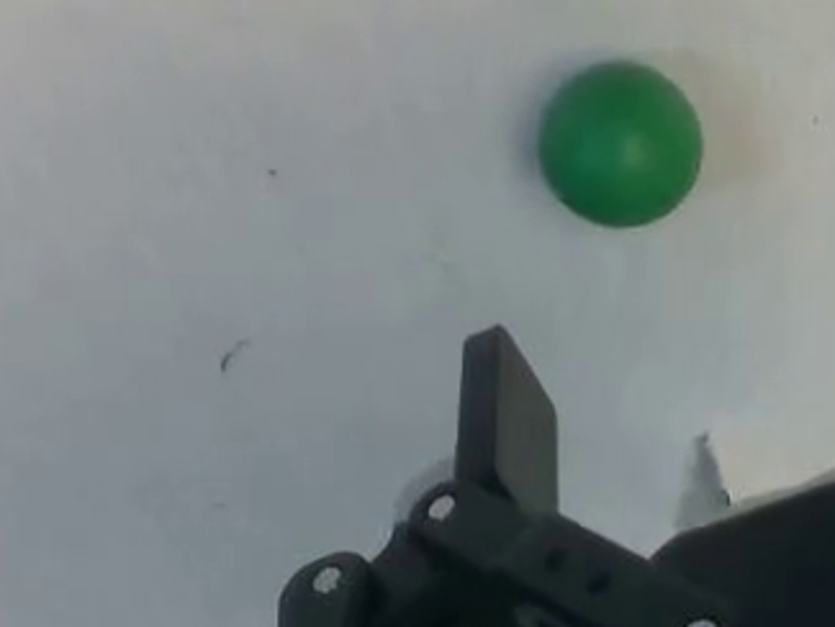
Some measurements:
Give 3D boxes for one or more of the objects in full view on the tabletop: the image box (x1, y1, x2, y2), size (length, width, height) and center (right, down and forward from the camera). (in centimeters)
green ball: [540, 62, 704, 229]; [3.9, 3.7, 3.8]; [5.5, -5.0, 42.3] cm

